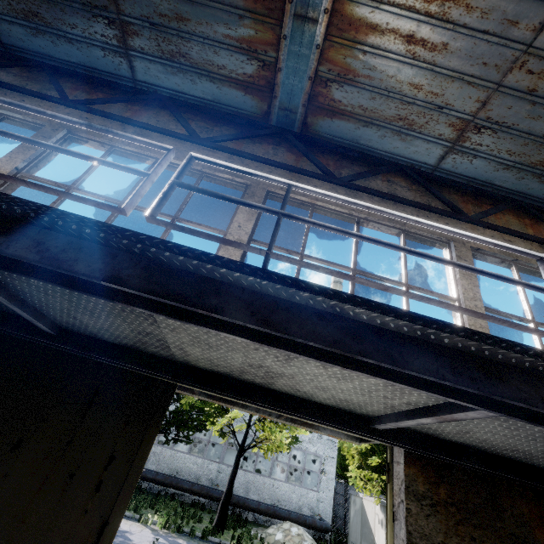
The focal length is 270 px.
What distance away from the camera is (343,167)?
6.05 meters

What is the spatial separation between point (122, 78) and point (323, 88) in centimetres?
461

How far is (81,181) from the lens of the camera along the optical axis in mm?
4770

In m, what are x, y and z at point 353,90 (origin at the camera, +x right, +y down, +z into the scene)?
(1.63, -3.64, 5.46)

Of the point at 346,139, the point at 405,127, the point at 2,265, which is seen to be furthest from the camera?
the point at 346,139

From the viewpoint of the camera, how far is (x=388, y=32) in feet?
15.3

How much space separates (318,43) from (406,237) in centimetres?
401

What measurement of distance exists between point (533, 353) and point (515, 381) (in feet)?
0.50

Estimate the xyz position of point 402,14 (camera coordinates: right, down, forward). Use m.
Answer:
(2.13, -4.20, 4.44)

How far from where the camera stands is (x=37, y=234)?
1284 mm

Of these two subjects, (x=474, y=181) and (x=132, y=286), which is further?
(x=474, y=181)

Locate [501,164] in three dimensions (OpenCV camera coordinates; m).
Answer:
(4.94, -2.31, 5.84)

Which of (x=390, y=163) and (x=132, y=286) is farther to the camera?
(x=390, y=163)

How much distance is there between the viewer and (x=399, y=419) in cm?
243

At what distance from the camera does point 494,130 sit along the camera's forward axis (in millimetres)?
5387

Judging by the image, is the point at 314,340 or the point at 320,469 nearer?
the point at 314,340

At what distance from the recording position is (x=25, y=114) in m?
5.35

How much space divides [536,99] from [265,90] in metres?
5.03

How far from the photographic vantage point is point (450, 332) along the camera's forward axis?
1215mm

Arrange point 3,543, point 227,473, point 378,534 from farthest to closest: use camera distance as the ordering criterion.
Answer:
point 227,473 > point 378,534 > point 3,543

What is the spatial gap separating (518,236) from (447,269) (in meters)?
1.91

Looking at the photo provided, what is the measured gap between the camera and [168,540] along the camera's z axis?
39.0ft

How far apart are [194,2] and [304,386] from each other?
6.63m
